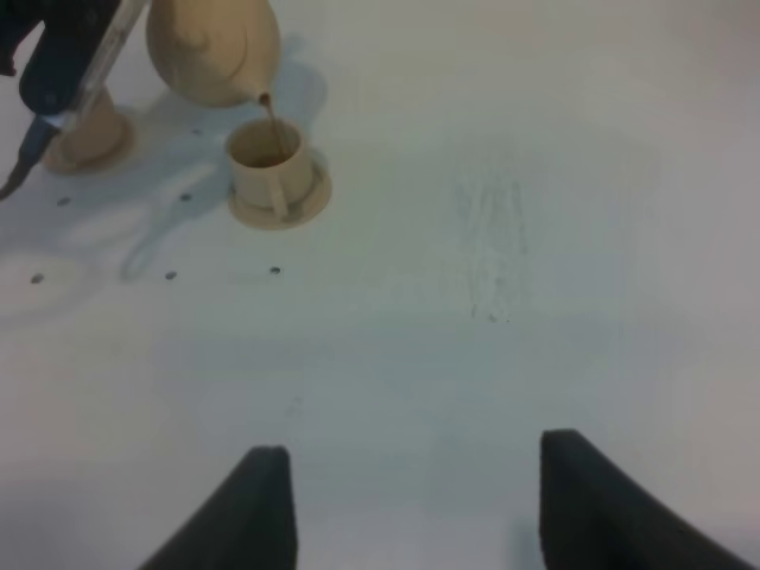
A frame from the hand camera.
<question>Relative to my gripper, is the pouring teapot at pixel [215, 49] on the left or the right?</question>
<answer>left</answer>
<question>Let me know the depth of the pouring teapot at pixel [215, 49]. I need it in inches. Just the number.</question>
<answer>14.8</answer>
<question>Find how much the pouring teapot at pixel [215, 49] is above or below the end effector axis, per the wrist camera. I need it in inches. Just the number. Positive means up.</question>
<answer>+1.6</answer>
